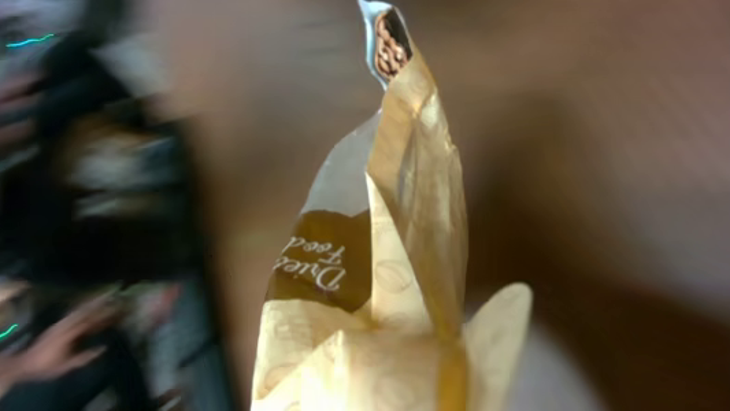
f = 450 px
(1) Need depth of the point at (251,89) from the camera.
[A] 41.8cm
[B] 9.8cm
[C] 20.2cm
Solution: A
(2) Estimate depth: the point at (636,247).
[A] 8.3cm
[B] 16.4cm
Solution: B
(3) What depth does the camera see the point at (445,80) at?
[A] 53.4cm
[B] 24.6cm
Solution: B
